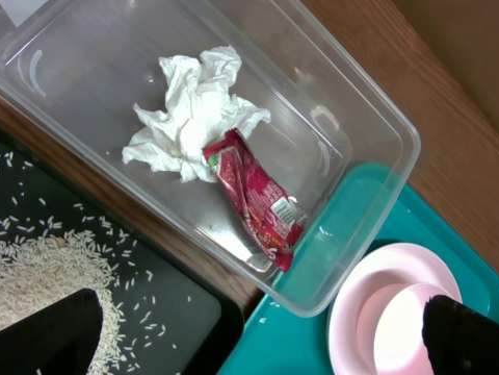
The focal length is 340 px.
### how far to the tissue from gripper tips in each direction
(Unit: inches) Return JSON. Positive means right and down and forward.
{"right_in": -2.3, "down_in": -0.1, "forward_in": 7.8}

### how much further does the gripper need to advance to be level with the red wrapper
(Unit: inches) Return JSON.
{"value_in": 7.9}

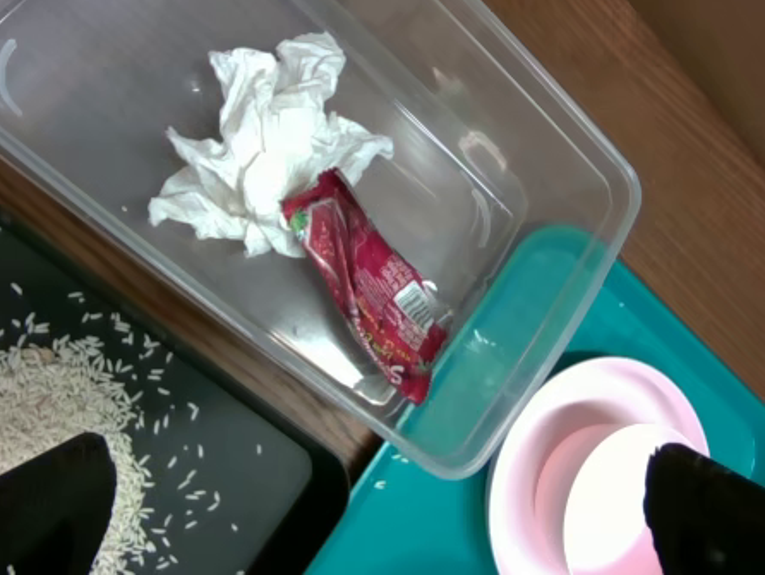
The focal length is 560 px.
### how far to the white tissue from gripper tips in each direction
(Unit: inches) Return JSON. Count right and down and forward as positive.
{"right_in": -2.5, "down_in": -0.2, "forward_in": 7.8}

